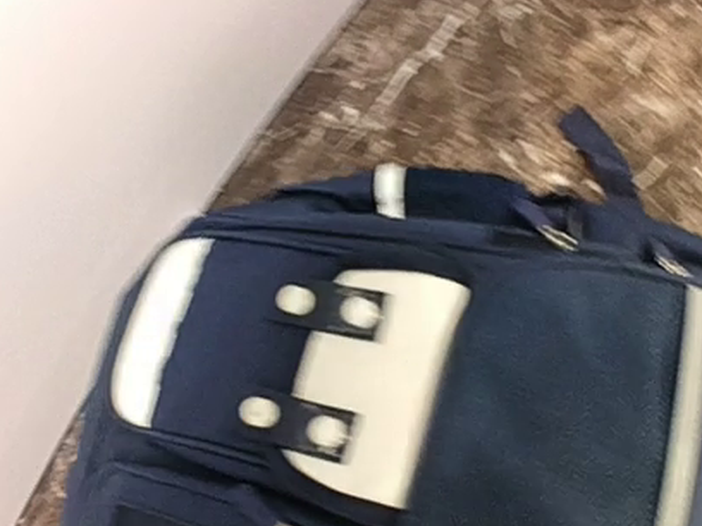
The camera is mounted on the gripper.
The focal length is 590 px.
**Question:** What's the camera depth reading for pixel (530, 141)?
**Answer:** 415 millimetres

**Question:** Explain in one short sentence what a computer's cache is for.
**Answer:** A cache keeps frequently used data close at hand so it can be accessed faster.

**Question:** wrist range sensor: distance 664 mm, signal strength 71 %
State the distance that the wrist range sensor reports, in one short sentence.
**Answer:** The wrist range sensor reports a distance of 664 mm.

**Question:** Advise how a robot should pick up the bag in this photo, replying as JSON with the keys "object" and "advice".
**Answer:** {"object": "bag", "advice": "Grip a strap or a firm fold of the material, then lift slowly in case it is heavy."}

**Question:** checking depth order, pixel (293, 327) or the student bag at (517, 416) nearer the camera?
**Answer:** the student bag at (517, 416)

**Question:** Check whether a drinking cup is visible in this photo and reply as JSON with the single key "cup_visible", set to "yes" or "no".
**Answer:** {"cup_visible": "no"}

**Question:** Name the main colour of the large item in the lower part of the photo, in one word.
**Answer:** Blue

